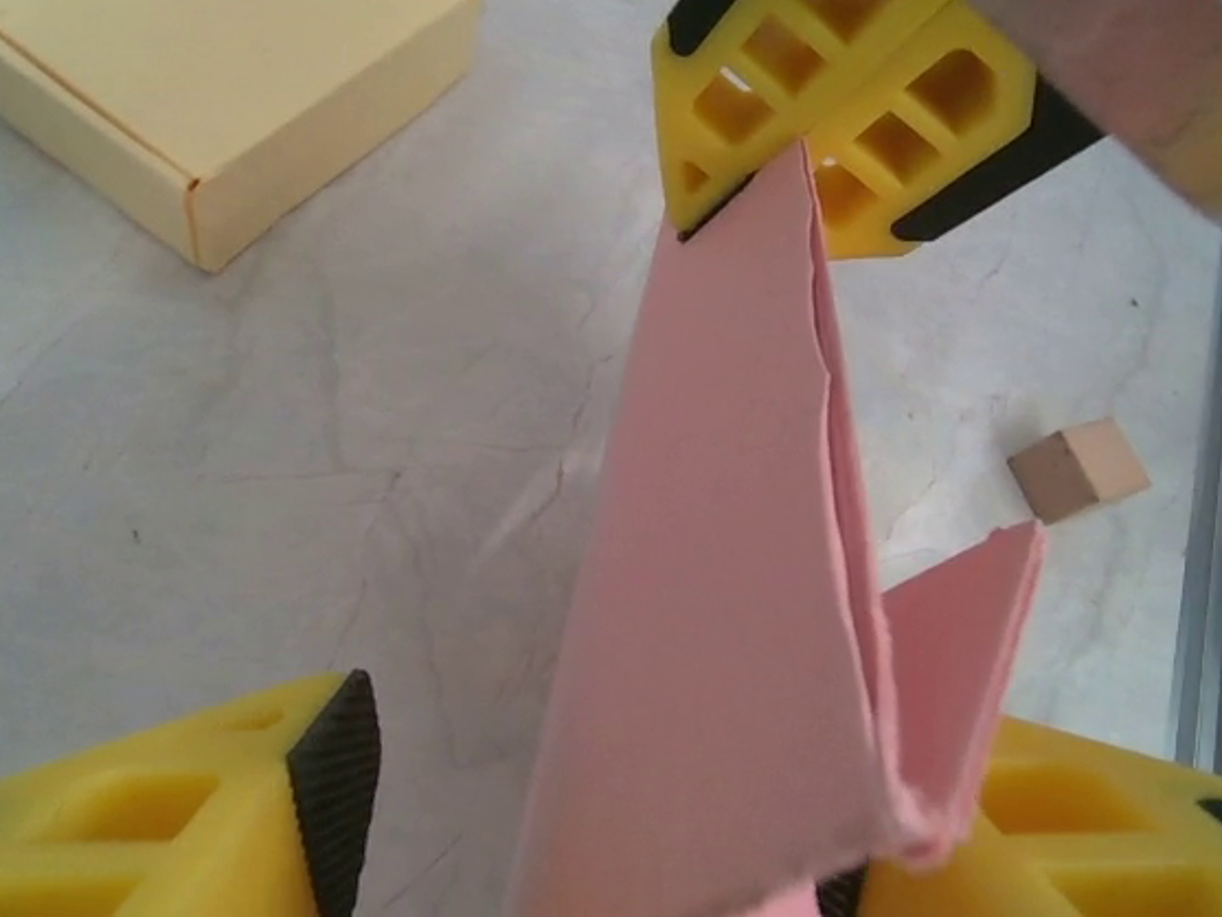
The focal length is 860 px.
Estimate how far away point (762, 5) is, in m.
0.111
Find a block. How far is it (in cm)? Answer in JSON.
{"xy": [1082, 466], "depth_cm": 32.1}
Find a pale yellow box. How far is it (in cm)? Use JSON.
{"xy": [209, 49], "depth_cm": 27.7}
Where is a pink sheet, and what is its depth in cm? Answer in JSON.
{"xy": [751, 742], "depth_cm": 5.6}
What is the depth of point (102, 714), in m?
0.221
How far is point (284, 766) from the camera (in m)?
0.069
